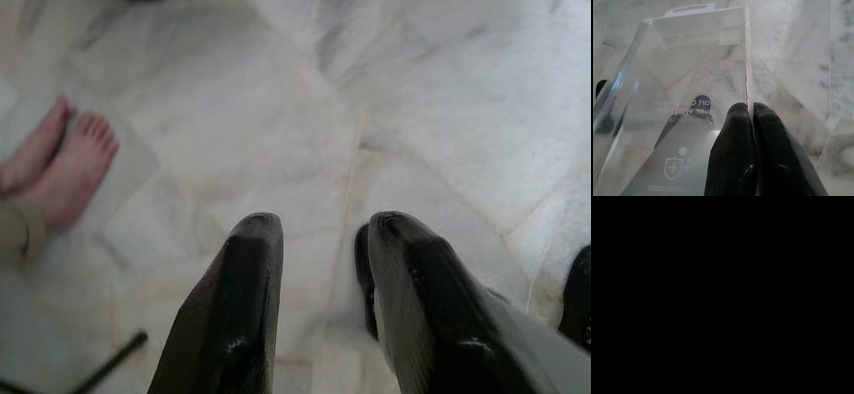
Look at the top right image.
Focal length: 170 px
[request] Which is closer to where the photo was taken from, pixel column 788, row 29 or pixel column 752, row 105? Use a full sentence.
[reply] In this photo, of pixel column 788, row 29 and pixel column 752, row 105, the one closer to the camera is pixel column 752, row 105.
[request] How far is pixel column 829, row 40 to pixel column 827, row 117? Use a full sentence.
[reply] The segment joining pixel column 829, row 40 and pixel column 827, row 117 has a length of 32 cm.
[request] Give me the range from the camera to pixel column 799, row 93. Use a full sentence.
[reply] The distance between the lens and pixel column 799, row 93 is 69 cm.
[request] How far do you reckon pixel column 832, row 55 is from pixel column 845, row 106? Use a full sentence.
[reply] The actual distance between pixel column 832, row 55 and pixel column 845, row 106 is close to 23 cm.
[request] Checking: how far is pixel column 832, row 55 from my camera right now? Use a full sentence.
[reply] In this image, the depth of pixel column 832, row 55 is roughly 70 cm.
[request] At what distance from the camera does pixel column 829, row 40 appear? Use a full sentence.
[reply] The camera is separated from pixel column 829, row 40 by 69 cm.
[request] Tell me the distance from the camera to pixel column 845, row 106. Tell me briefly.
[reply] Pixel column 845, row 106 sits 71 cm from the camera.
